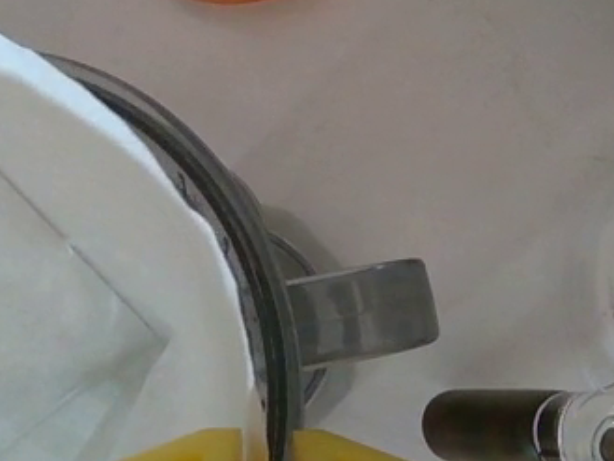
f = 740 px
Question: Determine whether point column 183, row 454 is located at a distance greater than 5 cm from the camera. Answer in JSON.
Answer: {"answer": true}

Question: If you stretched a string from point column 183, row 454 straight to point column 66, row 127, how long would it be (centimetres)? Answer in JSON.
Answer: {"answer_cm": 4.6}

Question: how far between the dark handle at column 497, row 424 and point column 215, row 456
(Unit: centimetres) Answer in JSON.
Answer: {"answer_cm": 12.5}

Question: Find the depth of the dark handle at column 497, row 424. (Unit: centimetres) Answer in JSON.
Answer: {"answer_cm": 19.0}

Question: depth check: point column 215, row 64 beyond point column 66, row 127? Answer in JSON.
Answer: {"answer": true}

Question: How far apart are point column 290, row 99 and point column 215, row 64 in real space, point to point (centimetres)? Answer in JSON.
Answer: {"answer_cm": 3.4}

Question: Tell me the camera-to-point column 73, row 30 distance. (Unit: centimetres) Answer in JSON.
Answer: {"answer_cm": 29.7}

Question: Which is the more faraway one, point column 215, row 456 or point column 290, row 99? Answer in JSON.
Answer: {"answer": "point column 290, row 99"}

